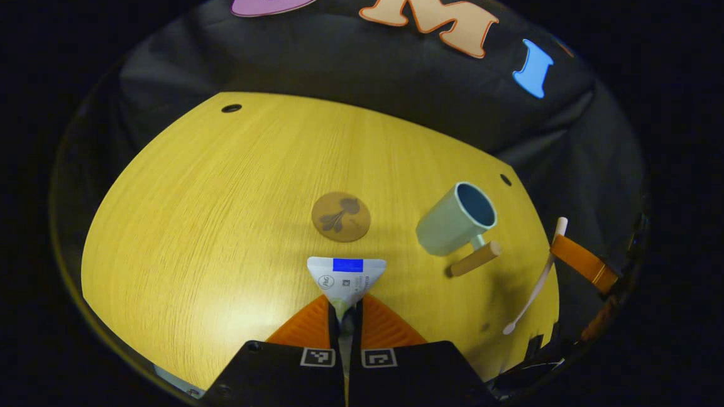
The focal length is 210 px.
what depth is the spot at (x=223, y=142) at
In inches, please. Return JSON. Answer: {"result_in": 11.6}
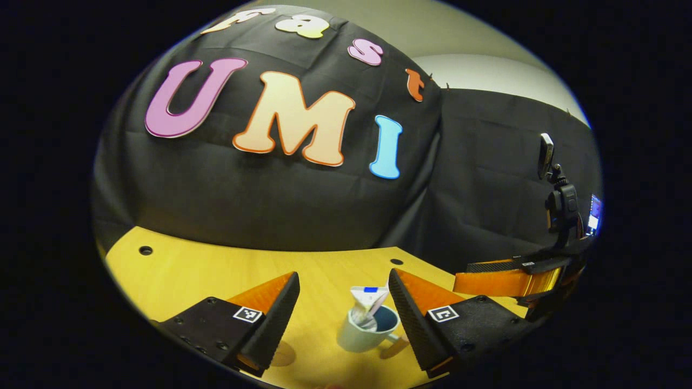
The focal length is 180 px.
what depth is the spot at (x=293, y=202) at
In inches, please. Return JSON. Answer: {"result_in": 20.3}
